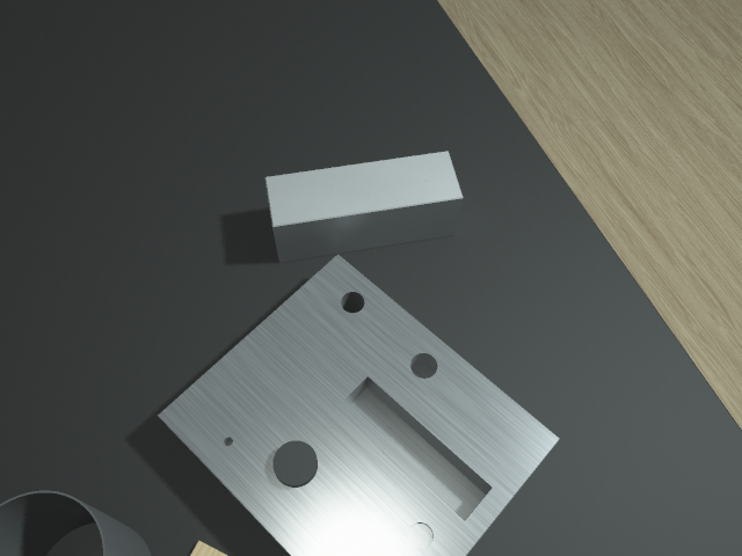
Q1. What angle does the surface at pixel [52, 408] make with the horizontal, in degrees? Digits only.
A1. 0

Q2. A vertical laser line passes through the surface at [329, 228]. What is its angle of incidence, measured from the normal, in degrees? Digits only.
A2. 90

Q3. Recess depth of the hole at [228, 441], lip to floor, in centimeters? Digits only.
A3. 1

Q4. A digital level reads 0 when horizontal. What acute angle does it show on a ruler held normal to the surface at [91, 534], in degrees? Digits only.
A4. 90

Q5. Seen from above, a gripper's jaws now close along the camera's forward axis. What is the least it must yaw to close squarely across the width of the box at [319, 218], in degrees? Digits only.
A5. 11

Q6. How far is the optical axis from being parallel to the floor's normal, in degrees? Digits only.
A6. 28

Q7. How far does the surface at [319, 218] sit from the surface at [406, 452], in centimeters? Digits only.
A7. 17

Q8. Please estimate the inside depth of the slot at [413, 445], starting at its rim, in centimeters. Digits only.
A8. 2

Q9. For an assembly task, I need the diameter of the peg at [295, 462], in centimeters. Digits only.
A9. 3

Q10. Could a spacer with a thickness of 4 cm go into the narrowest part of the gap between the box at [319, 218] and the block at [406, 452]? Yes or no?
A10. No

